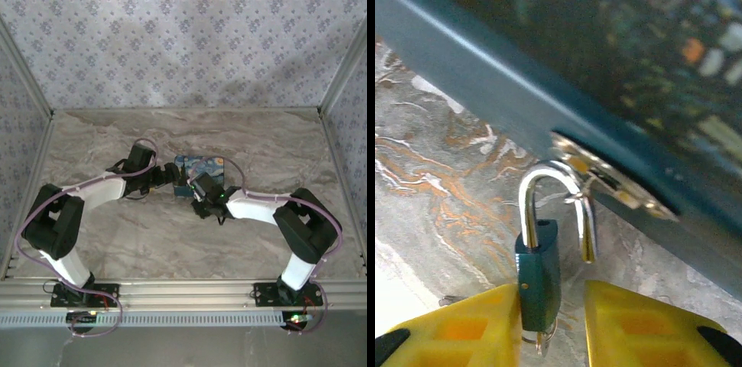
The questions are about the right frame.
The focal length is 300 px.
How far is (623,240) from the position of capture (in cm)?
10.9

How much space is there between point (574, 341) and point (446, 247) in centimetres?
5.6

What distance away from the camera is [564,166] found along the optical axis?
7.1cm

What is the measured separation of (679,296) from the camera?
10.9 cm

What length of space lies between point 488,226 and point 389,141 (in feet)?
0.154

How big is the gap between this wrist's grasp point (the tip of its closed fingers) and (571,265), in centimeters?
1.6

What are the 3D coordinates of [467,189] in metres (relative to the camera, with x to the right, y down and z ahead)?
(-0.032, 0.002, 0.106)

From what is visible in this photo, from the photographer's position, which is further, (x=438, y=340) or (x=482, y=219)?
(x=482, y=219)

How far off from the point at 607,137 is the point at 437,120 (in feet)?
0.260

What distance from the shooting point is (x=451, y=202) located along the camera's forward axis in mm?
105

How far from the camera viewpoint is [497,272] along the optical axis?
0.105 m

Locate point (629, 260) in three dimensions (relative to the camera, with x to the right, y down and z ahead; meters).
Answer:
(0.026, 0.028, 0.108)

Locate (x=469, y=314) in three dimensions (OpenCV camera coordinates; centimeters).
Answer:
(-2.2, 3.2, 7.1)

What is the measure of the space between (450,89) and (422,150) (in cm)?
2.6

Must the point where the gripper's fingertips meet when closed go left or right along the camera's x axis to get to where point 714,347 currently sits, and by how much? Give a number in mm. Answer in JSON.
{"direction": "right", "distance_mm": 31}

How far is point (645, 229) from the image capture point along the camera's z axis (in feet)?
0.322

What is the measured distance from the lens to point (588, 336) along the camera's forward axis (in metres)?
0.093

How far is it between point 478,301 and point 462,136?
0.058 metres

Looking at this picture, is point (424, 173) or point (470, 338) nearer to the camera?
point (470, 338)

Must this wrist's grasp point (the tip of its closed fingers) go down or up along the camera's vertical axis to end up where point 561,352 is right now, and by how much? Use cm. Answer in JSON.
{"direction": "down", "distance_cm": 2.4}

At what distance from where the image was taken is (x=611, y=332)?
6.3 centimetres

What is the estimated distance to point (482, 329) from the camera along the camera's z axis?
0.072 meters

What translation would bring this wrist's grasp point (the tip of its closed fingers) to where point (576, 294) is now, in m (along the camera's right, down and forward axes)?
(0.008, 0.004, 0.013)

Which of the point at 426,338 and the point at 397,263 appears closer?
the point at 426,338
